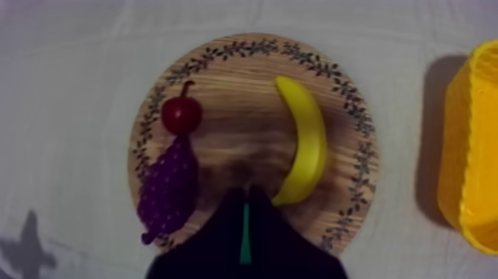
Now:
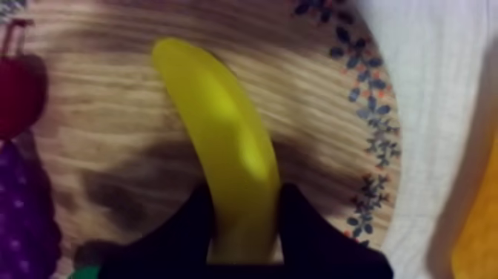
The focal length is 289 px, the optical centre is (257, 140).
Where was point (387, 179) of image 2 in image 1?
[371, 143]
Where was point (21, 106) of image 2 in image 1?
[192, 118]
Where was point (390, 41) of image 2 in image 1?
[362, 80]
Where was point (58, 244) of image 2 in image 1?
[197, 199]
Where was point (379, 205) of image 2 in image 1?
[369, 158]
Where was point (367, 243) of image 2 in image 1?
[368, 180]
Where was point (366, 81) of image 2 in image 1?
[350, 99]
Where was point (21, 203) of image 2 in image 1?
[187, 166]
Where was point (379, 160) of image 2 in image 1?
[364, 134]
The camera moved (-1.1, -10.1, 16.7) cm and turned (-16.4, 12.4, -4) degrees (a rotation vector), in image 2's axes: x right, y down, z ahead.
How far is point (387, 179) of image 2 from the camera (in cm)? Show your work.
In image 1: (371, 143)
Lens distortion: too large to triangulate
Depth by eye: about 14.8 cm
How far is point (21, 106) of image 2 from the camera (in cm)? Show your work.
In image 1: (192, 118)
Lens distortion: too large to triangulate
Depth by eye: about 11.3 cm
